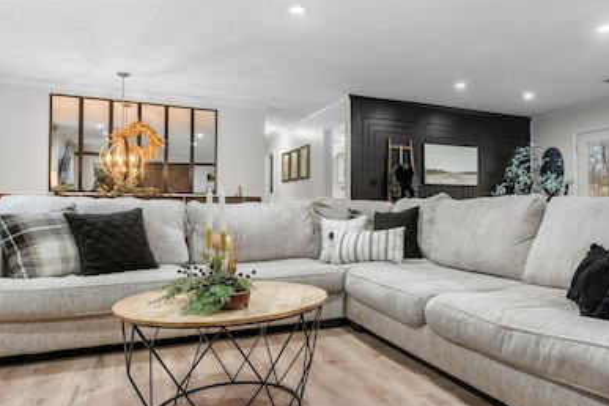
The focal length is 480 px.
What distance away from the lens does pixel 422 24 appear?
3.90 metres

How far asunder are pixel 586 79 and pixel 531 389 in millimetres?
4889

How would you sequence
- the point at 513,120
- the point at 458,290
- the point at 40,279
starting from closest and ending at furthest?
the point at 458,290
the point at 40,279
the point at 513,120

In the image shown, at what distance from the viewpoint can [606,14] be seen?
3453mm

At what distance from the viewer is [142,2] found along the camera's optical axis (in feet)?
12.4

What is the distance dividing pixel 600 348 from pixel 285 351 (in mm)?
1833

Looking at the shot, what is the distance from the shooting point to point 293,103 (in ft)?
23.7

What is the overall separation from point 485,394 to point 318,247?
2.07m

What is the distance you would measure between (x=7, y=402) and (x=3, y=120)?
5232 mm

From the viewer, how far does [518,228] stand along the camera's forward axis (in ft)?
8.83

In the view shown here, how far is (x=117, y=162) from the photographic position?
6291mm

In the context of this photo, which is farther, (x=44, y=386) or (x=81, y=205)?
(x=81, y=205)

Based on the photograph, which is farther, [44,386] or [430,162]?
[430,162]

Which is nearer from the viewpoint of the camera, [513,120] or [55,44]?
[55,44]

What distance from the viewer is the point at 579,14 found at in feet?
11.4

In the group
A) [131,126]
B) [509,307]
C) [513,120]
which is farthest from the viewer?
[513,120]

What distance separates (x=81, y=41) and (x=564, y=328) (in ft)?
15.7

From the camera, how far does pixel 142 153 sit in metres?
6.39

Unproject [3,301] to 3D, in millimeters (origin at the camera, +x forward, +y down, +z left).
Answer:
(2758, 505, 1523)

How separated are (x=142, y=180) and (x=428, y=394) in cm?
630

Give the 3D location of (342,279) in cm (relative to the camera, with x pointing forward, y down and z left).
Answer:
(335, 53, -28)

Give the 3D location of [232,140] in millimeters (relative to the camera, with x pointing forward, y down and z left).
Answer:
(7620, -964, 1064)

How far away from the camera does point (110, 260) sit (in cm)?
311
